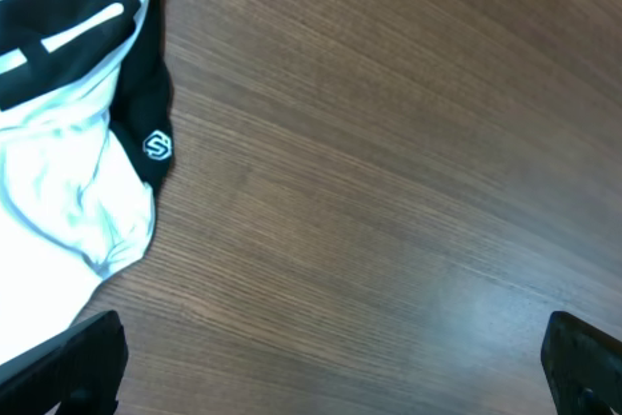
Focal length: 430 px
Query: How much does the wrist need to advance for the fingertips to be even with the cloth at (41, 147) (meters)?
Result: ~0.129 meters
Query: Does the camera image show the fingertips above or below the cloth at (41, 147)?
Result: Below
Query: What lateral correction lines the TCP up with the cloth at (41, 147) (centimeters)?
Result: Left: 14.8 centimeters
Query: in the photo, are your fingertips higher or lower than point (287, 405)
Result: Higher
